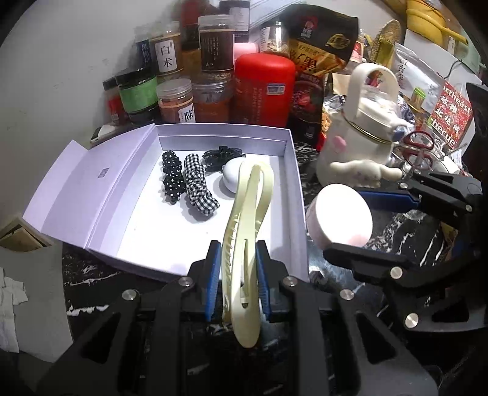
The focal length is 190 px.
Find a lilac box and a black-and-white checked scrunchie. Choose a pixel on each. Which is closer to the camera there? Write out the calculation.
Lilac box: at (100, 199), depth ≈ 18.2 cm
Black-and-white checked scrunchie: at (199, 194), depth ≈ 21.9 cm
Compare the depths: 18.2 < 21.9
Closer to the camera: lilac box
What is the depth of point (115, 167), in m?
0.219
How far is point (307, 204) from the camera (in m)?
0.256
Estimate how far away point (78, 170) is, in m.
0.271
